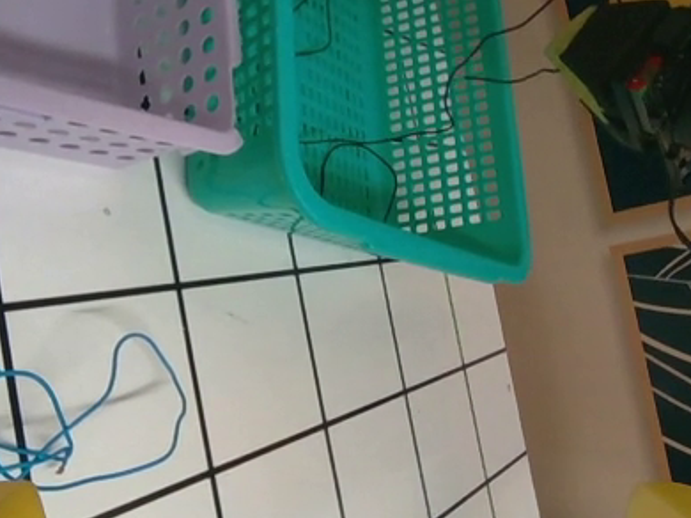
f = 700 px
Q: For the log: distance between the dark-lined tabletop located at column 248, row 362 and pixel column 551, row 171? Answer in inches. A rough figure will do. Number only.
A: 17
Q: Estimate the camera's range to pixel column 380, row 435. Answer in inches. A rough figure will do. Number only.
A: 19
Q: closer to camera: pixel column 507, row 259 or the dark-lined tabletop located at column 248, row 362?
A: dark-lined tabletop located at column 248, row 362
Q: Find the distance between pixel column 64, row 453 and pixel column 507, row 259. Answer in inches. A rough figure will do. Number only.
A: 12
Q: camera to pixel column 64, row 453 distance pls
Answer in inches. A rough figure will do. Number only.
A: 12
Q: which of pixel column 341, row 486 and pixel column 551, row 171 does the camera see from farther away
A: pixel column 551, row 171
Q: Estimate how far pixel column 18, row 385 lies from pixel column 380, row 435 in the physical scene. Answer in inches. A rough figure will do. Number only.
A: 11
